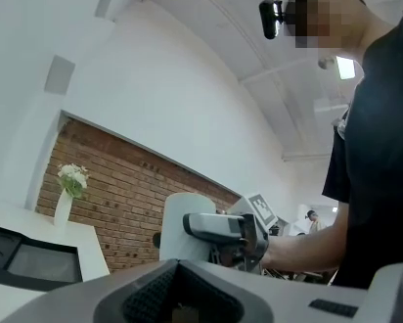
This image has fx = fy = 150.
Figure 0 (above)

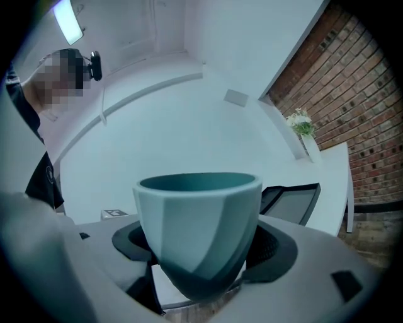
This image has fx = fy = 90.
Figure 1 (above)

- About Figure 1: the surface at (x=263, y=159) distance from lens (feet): 2.5
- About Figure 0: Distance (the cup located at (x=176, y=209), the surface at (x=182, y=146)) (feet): 3.8
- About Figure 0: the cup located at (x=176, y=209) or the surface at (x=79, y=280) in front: cup located at (x=176, y=209)
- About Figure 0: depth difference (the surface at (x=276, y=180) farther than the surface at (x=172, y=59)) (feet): 5.0
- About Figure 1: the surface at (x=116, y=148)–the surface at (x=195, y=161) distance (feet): 2.3
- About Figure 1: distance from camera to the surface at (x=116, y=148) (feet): 2.1
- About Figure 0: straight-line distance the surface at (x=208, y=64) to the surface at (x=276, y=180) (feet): 7.8
